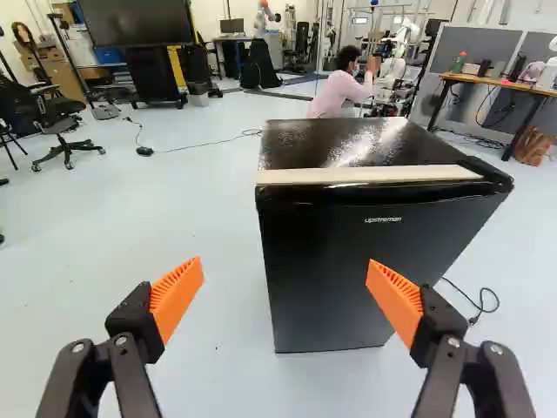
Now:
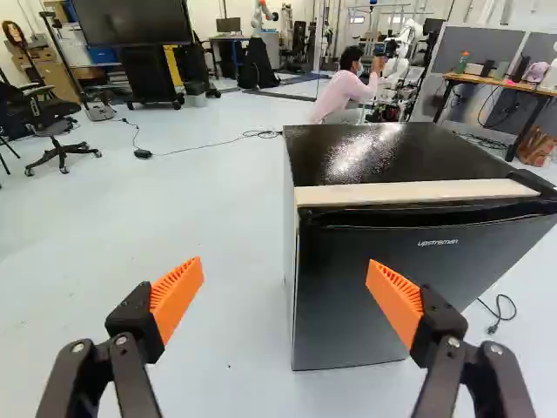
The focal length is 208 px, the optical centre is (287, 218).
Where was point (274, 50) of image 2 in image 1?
[277, 51]
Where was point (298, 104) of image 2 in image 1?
[298, 104]
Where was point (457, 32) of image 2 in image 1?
[454, 32]
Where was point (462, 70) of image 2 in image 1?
[460, 69]
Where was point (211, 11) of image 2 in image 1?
[214, 12]
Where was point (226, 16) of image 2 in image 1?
[230, 17]
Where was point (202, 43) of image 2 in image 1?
[206, 43]
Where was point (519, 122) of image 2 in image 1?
[516, 121]
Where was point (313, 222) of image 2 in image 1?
[271, 198]
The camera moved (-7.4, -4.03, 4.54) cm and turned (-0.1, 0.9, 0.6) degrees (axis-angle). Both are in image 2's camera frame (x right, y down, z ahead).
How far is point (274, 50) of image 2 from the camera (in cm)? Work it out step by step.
In image 1: (277, 51)
Lens distortion: small
Without the rotation = (277, 51) rotated by (0.1, -0.9, -0.6) degrees = (272, 50)
Shift in x = 272 − 274 = -2 px, too small to triangulate
Depth ≈ 584.9 cm
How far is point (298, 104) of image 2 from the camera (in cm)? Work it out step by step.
In image 1: (298, 104)
Lens distortion: small
Without the rotation = (298, 104) rotated by (0.1, -0.9, -0.6) degrees = (294, 104)
Shift in x = 294 − 298 = -4 px, too small to triangulate
Depth ≈ 402.3 cm
